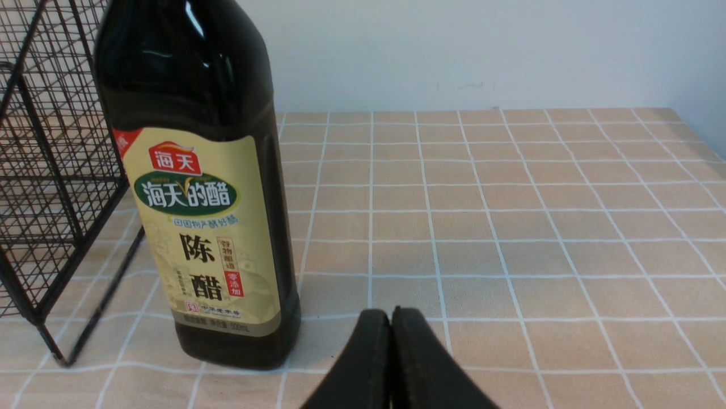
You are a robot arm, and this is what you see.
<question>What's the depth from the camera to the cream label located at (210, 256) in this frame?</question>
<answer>approximately 24.9 cm</answer>
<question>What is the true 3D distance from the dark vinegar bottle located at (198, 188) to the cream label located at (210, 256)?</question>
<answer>approximately 4.0 cm</answer>
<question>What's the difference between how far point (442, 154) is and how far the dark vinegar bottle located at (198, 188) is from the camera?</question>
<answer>approximately 28.3 cm</answer>
